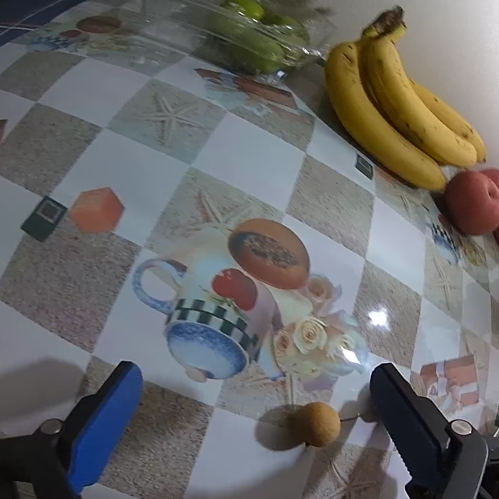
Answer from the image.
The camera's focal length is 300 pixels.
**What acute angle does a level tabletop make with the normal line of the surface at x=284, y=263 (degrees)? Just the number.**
89

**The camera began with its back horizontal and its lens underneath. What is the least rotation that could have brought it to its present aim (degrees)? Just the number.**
30

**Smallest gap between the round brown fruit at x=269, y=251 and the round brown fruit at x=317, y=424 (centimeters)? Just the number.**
7

